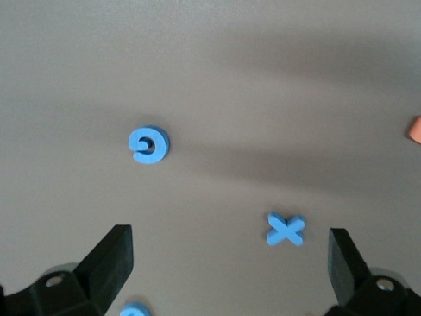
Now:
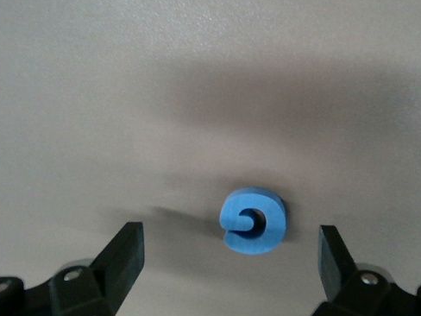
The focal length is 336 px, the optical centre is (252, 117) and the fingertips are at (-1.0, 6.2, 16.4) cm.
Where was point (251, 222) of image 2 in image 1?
[146, 146]
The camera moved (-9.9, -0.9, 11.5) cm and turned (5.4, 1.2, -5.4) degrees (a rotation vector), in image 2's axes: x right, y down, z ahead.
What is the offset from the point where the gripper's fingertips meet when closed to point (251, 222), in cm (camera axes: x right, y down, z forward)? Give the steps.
In image 1: (146, 146)
Lens distortion: small
With the camera's turn undone = (146, 146) rotated by (-5.4, -1.2, 5.4) degrees = (133, 168)
Disparity in x = 133 − 251 = -118 px
Pixels from centre = 133 − 252 = -119 px
Depth = (focal length × move right − pixels from centre × move ahead) ÷ disparity = (336 × (-9.9) − (-119) × 11.5) ÷ (-118) = (-3326.4 − (-1368.5)) ÷ (-118) = -1957.9 ÷ (-118) = 16.6 cm
Right of the camera = (x − centre x) × depth ÷ focal length = (251 − 252) × 16.6 ÷ 336 = 0.0 cm
Down from the camera = (y − centre y) × depth ÷ focal length = (222 − 117) × 16.6 ÷ 336 = 5.2 cm
Offset = (right, down, depth) − fingertips = (0.0, 5.2, 16.6) − (-1.0, 6.2, 16.4) = (1.0, -1.0, 0.2) cm
Between the fingers? yes
